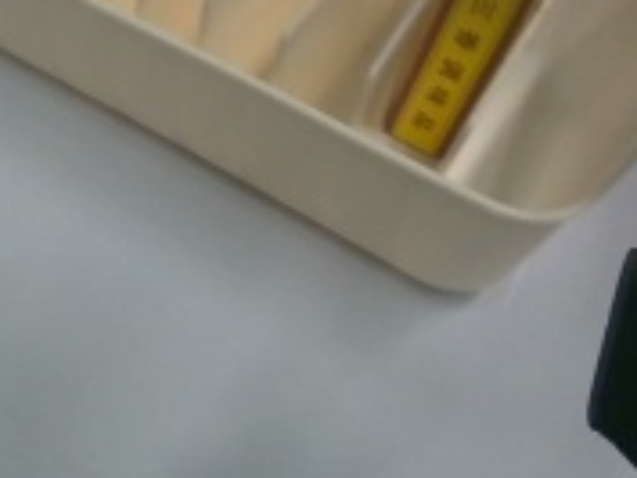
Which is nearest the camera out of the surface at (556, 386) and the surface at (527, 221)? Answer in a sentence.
Between the surface at (556, 386) and the surface at (527, 221), the one closer to the camera is the surface at (527, 221).
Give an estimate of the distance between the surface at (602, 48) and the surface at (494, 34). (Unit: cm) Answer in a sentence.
The vector from the surface at (602, 48) to the surface at (494, 34) has a length of 7.6 centimetres.
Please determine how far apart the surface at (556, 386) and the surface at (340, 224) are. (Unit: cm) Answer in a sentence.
distance from the surface at (556, 386) to the surface at (340, 224) is roughly 7.8 centimetres
